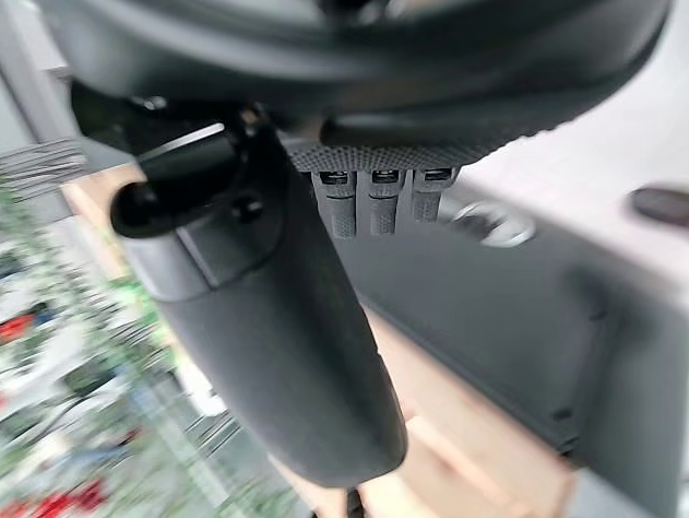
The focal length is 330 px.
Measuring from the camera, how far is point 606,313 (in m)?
0.48

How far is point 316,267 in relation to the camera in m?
0.07

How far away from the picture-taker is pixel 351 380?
80mm

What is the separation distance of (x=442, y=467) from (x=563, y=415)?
0.15 m

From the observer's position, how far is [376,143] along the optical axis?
72mm

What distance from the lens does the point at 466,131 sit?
0.207 feet

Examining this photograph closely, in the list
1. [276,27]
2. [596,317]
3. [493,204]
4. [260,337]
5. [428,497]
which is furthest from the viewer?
[493,204]

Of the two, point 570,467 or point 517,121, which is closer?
point 517,121

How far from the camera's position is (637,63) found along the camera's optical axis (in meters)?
0.06

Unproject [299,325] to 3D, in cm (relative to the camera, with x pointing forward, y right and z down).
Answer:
(6.8, -0.9, 1.4)

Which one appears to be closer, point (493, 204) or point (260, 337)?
point (260, 337)

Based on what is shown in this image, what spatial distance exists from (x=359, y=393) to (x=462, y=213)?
0.60 m

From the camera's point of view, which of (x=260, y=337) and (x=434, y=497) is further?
(x=434, y=497)

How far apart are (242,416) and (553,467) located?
0.39m

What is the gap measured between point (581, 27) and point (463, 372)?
15.94 inches

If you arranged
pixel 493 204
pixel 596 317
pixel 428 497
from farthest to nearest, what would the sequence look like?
1. pixel 493 204
2. pixel 596 317
3. pixel 428 497

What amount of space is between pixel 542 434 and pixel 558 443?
0.66 inches

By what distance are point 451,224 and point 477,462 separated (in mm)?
384

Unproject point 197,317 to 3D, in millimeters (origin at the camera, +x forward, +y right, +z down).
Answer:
(63, -28, 11)

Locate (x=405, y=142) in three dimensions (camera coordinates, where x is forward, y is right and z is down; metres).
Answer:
(0.071, 0.013, -0.025)

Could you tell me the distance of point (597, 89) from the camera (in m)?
0.06

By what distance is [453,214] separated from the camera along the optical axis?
624mm

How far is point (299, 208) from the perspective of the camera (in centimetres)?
6.5
